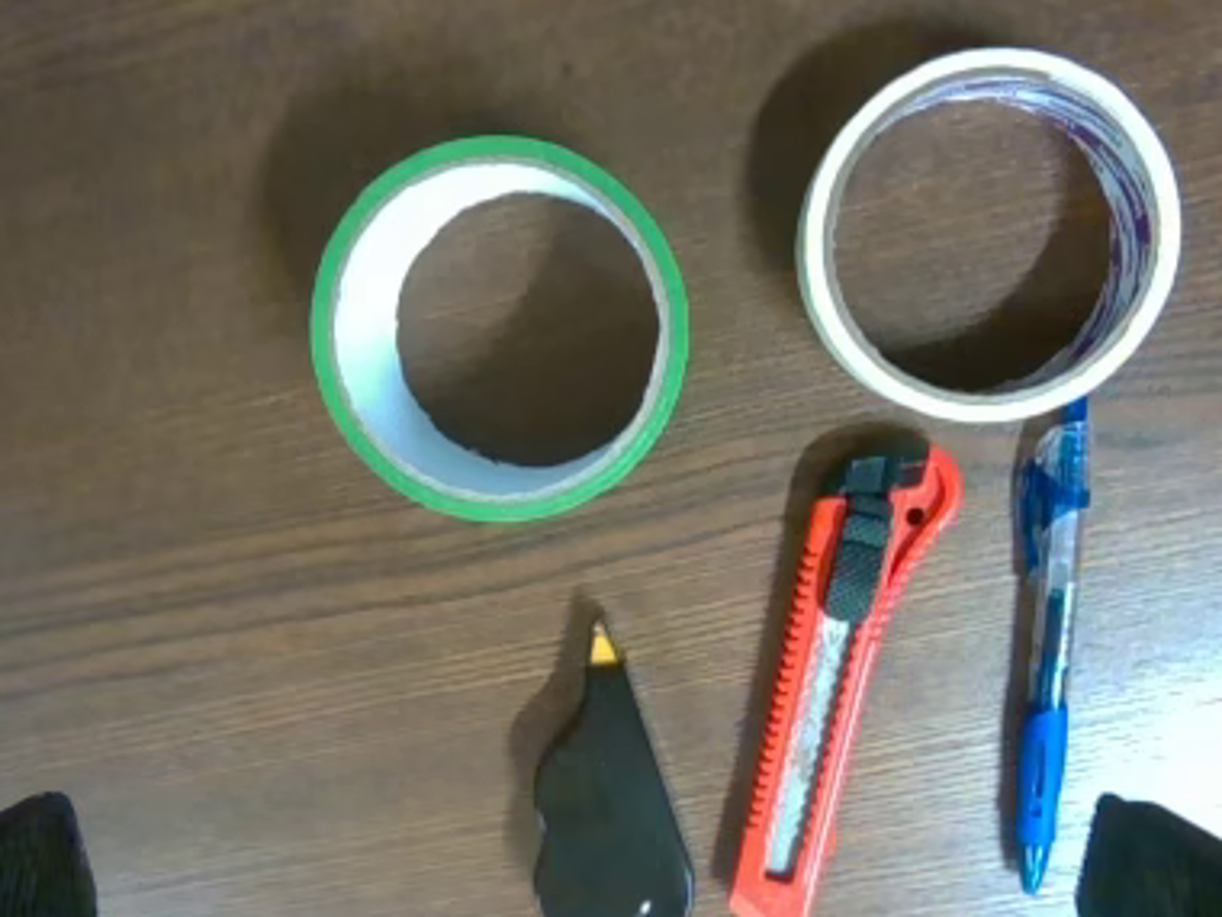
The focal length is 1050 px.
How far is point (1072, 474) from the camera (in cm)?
27.8
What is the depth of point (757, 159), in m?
0.28
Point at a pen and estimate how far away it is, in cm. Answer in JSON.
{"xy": [1059, 471], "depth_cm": 28.0}
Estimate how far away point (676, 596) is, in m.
0.30
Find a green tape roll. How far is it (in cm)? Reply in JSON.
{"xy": [471, 168], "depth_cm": 24.3}
